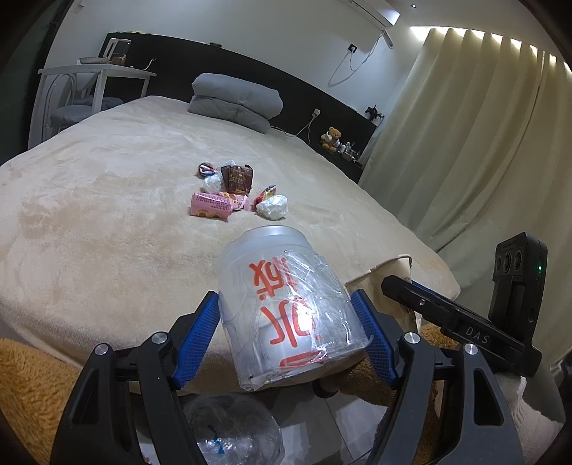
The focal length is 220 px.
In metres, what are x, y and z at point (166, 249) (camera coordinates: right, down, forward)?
(-0.148, 0.013, 0.241)

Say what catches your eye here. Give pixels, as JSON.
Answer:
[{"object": "white table", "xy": [99, 92]}]

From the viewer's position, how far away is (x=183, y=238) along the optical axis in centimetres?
26.9

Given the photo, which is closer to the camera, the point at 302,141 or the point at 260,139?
the point at 260,139

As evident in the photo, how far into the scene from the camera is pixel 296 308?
0.08 metres

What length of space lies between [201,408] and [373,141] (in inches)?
106.44

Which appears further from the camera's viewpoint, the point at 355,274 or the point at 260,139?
the point at 260,139

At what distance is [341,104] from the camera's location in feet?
6.47

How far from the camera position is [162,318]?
0.19 meters

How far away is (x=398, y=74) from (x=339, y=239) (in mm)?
2737

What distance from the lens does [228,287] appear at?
95mm

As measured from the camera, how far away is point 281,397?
0.57 metres

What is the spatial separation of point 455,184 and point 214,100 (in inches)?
68.62

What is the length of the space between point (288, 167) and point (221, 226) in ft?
1.89

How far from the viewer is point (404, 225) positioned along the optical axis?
1574 mm

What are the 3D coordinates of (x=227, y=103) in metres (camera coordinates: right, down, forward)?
(-0.413, -0.939, 1.290)

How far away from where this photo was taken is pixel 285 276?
9.0cm

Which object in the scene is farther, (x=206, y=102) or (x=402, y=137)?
(x=402, y=137)
